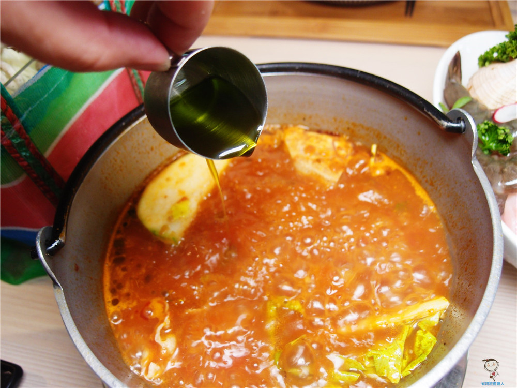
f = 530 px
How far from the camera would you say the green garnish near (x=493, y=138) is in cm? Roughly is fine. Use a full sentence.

The green garnish near (x=493, y=138) sits 31cm from the camera.

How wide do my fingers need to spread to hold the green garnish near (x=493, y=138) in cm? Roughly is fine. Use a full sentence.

The green garnish near (x=493, y=138) measures 2cm across.

